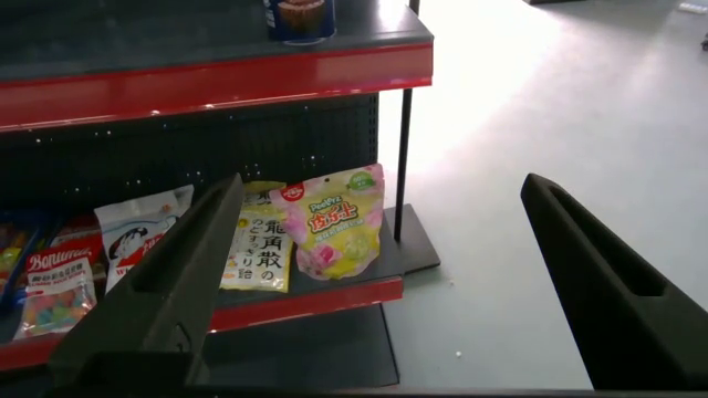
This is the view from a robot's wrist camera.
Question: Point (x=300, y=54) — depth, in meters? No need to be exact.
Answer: approximately 0.33 meters

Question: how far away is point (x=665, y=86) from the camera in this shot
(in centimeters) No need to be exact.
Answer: approximately 232 centimeters

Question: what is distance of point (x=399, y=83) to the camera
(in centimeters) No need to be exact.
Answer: approximately 36 centimeters

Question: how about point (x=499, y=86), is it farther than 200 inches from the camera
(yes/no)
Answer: no

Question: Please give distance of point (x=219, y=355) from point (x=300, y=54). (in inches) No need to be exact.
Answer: approximately 37 inches

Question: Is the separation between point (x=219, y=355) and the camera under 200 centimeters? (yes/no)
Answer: yes

